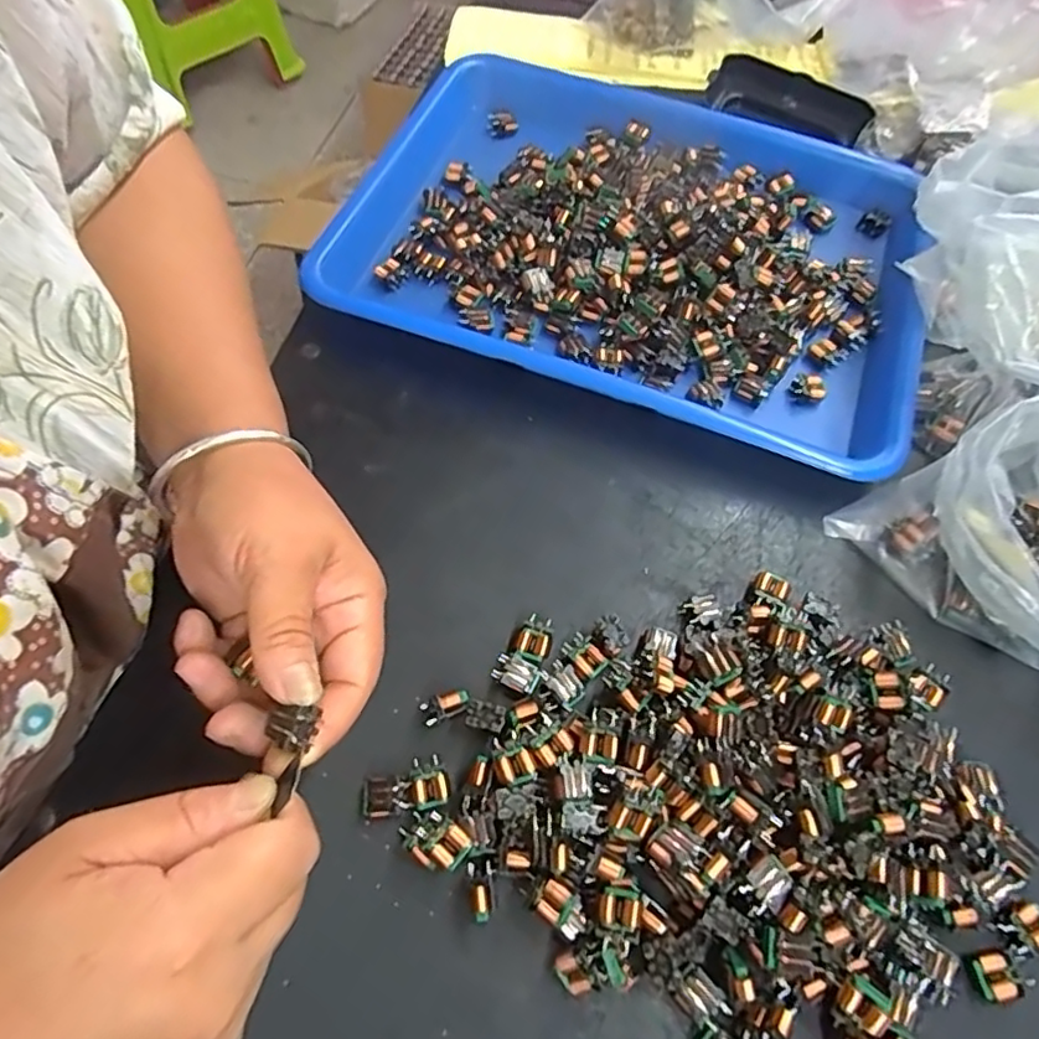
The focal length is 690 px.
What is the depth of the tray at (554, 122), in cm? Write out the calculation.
Edge pixels: (320, 237), (913, 433)
Physical size ~ 37.5 cm
Apparent size = sqrt((913 - 320)**2 + (433 - 237)**2) = 625 px
Distance = focal length * physical size / apparent size = 690 * 37.5 / 625 = 41.4 cm
